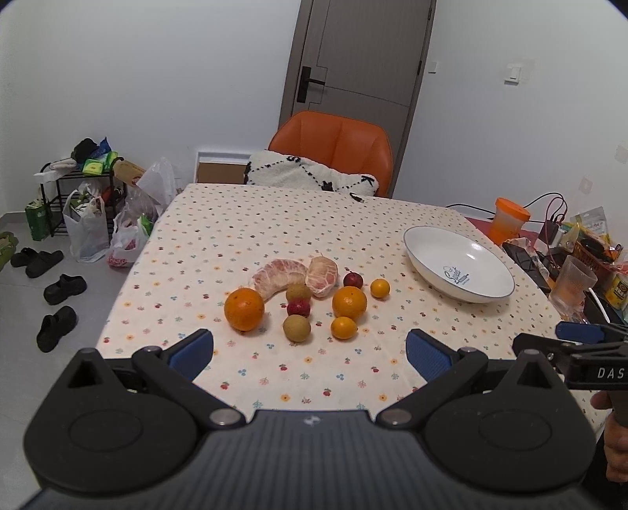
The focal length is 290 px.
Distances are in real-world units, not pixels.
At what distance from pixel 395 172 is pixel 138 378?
2117 millimetres

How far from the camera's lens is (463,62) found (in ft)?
3.90

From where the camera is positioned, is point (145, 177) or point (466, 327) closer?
point (466, 327)

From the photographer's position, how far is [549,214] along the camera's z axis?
832 millimetres

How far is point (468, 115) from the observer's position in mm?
1240

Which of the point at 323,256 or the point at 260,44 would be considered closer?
the point at 323,256

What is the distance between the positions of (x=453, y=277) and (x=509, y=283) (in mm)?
101

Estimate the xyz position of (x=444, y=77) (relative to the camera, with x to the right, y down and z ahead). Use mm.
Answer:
(808, -1119, 1374)

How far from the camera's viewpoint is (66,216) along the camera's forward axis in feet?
4.05

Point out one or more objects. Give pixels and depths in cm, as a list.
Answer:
- dotted tablecloth (236, 235): 44.2 cm
- white bowl (459, 267): 47.1 cm

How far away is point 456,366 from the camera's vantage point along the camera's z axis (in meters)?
0.08

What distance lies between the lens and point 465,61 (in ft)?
3.85

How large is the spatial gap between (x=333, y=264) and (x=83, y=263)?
5.498 ft

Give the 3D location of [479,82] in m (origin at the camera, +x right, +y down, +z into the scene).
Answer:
(0.871, -0.934, 1.119)

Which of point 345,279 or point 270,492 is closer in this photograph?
point 270,492

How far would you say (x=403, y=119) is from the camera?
1.77 metres

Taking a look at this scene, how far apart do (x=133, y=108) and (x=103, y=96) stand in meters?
0.26

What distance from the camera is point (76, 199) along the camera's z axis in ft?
4.25
